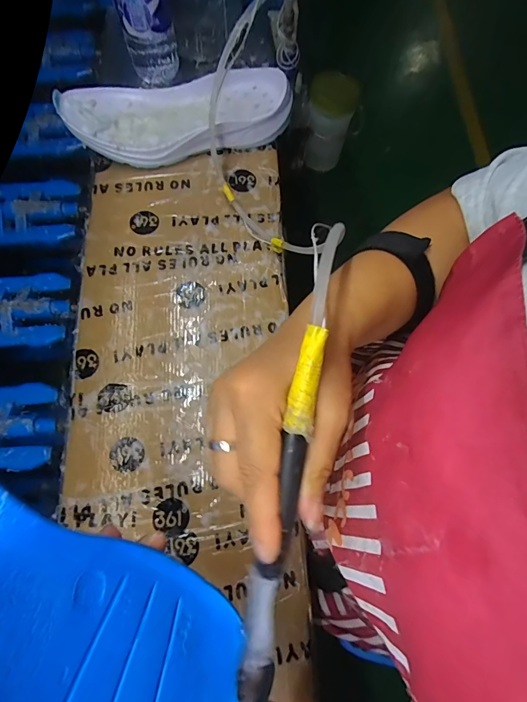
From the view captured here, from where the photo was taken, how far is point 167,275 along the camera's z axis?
0.43m

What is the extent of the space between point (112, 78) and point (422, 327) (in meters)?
0.62

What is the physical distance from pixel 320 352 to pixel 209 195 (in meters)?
0.37

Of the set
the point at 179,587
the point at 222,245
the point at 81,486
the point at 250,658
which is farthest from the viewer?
the point at 222,245

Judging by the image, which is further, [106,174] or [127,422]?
[106,174]

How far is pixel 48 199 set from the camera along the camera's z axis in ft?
1.66

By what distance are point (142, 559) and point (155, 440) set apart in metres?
0.18

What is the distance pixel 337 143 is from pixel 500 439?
633 millimetres

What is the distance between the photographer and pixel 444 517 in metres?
0.16

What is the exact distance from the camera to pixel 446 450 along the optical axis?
0.16 meters

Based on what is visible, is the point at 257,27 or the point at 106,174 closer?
the point at 106,174

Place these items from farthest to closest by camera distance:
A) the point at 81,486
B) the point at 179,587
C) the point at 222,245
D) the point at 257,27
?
the point at 257,27 > the point at 222,245 > the point at 81,486 > the point at 179,587

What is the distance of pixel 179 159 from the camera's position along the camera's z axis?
47.0 cm

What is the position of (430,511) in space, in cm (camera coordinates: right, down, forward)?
(7.3, 7.0, 16.2)

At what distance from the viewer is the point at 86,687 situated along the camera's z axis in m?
0.16

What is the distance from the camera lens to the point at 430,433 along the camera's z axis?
0.555 ft

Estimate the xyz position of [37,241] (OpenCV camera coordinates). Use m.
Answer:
(-0.294, -0.143, 0.484)

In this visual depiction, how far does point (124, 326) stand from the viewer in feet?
1.34

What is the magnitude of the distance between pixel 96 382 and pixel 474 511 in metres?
0.36

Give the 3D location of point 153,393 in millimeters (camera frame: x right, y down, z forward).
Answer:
(-116, 45, 391)

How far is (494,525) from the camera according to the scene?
0.14 metres

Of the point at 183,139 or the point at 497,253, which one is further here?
the point at 183,139

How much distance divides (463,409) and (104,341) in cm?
35.9
